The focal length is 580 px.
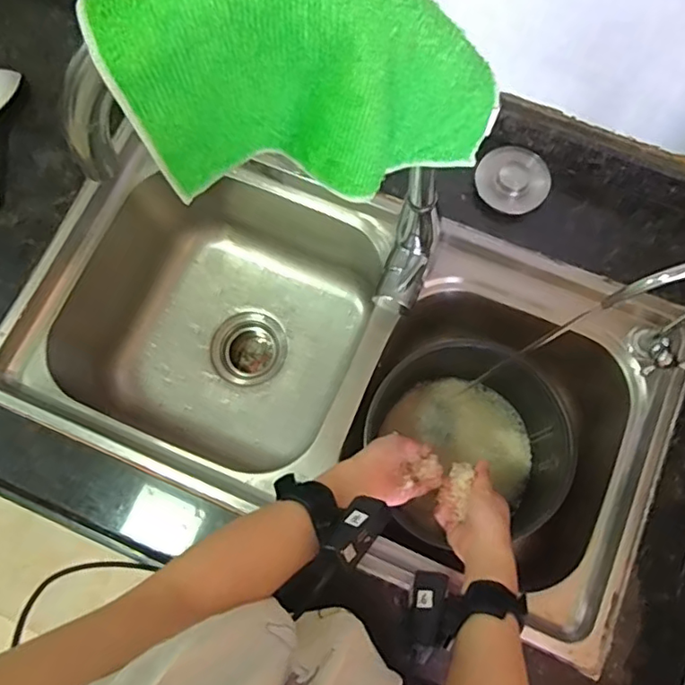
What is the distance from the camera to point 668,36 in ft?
1.601

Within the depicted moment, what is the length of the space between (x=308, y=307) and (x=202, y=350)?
0.162 metres

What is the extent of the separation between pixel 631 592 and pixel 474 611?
198 millimetres

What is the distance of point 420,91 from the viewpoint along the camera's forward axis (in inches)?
14.14

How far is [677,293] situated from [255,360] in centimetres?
56.9

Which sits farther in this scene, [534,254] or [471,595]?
[534,254]

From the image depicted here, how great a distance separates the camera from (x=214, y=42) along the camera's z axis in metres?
0.292

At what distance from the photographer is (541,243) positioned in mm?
648

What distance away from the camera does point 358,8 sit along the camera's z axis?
0.290m

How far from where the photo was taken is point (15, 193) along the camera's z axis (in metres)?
0.687

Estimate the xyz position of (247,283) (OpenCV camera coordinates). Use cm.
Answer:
(-13.3, -8.2, 84.2)

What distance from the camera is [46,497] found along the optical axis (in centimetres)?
60.0

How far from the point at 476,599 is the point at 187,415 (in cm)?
46.8

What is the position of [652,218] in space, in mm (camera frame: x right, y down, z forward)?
(359, -141, 651)

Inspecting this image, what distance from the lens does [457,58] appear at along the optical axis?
13.79 inches

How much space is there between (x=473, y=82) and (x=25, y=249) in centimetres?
51.9

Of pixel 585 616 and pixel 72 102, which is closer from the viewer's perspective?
pixel 72 102

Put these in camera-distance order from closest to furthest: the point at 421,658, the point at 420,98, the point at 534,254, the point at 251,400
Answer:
the point at 420,98, the point at 421,658, the point at 534,254, the point at 251,400

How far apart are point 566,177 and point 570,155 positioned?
30 millimetres

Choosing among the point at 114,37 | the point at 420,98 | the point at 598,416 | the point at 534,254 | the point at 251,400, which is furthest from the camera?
the point at 251,400

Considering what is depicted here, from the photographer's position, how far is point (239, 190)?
82.9 centimetres

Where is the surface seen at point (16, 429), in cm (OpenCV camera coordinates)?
(-34.2, 9.4, 62.5)
